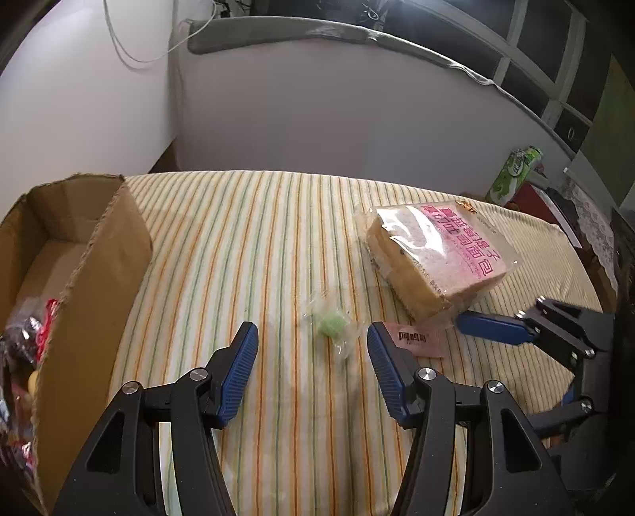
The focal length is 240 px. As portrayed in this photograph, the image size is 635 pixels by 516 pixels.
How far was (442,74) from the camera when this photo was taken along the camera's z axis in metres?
0.434

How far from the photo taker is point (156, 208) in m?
0.178

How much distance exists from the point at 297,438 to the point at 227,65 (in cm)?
67.3

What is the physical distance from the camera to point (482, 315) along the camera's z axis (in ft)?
0.441

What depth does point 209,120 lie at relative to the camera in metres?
0.529

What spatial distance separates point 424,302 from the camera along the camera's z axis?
0.133m

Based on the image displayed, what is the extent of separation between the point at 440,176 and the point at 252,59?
27.09 inches

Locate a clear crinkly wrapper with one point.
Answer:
(332, 326)

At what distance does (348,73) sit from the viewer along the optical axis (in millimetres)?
459

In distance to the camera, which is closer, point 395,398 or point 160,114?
point 395,398

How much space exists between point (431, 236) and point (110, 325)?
20.7cm

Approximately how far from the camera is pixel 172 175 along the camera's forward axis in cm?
20.6

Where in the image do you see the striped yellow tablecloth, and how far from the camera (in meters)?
[246,246], 0.166 meters

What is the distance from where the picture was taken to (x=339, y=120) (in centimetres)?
57.1

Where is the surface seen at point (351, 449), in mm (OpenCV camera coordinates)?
(20, 95, 98)

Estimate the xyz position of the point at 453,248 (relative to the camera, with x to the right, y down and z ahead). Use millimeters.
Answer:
(97, -10, 147)

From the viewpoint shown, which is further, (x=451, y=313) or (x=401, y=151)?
(x=401, y=151)

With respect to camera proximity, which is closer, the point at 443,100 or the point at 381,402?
the point at 381,402

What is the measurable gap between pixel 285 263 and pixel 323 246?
0.032 metres
